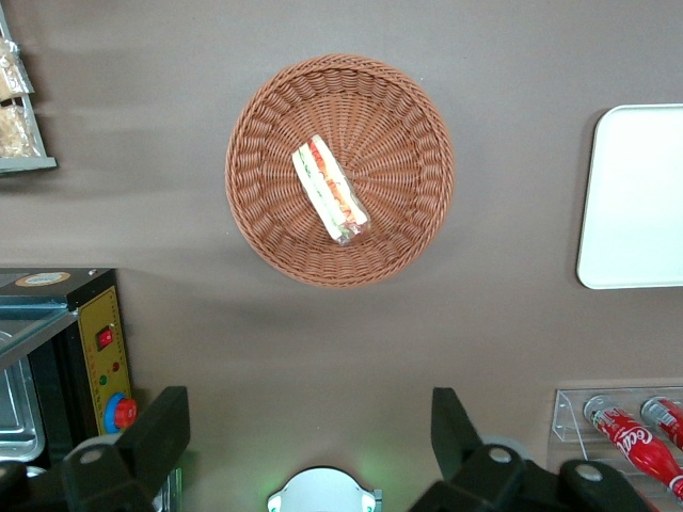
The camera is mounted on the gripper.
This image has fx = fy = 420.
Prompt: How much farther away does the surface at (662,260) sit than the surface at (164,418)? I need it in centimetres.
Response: 49.9 cm

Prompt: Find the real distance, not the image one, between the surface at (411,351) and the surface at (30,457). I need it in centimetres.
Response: 54.2 cm

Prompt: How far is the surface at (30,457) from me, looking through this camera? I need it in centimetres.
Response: 54.0 cm

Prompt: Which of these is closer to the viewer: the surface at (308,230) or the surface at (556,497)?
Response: the surface at (556,497)

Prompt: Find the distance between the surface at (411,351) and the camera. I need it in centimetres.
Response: 65.6 cm

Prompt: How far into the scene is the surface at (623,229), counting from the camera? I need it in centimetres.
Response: 61.2 cm

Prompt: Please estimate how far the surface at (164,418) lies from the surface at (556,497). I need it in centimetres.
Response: 11.0 cm

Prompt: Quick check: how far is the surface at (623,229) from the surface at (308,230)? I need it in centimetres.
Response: 46.7 cm

